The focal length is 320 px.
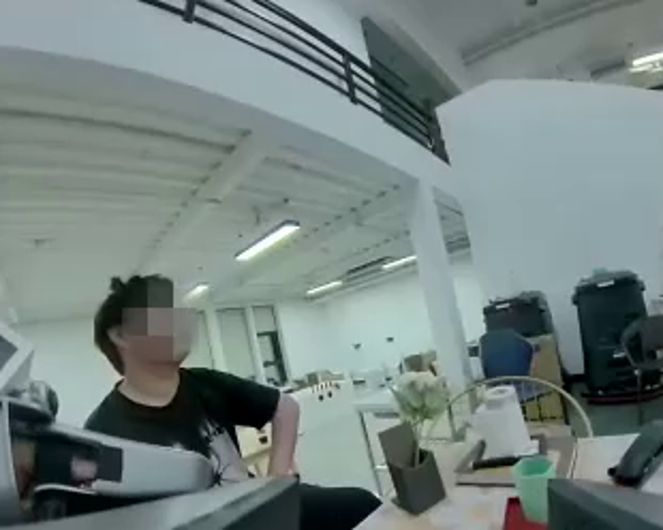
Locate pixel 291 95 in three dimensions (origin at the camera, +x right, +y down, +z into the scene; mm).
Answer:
(-287, -1097, 2076)

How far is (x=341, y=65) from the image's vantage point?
111.16 inches

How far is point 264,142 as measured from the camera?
2.213m

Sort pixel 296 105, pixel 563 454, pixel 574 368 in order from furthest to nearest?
pixel 574 368 → pixel 296 105 → pixel 563 454

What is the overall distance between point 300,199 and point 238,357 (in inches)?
135.45

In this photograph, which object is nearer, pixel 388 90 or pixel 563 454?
pixel 563 454

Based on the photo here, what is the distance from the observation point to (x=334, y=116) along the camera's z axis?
234.3cm

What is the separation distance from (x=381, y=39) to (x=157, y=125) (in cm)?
321.5

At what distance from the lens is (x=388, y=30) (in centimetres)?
365.0

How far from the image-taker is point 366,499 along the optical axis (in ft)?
2.217

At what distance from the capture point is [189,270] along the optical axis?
4458 millimetres

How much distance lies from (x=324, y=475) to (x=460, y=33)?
580.5 cm

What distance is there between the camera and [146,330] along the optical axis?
0.740 metres

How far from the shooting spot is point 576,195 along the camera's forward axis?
261.5cm

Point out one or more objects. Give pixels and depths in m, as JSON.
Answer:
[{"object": "cup", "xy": [531, 486], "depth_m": 0.335}]

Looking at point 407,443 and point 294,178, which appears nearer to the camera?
point 407,443

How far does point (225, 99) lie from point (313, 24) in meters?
1.838

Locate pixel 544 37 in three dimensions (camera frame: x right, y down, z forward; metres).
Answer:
(2.770, -3.440, 3.584)
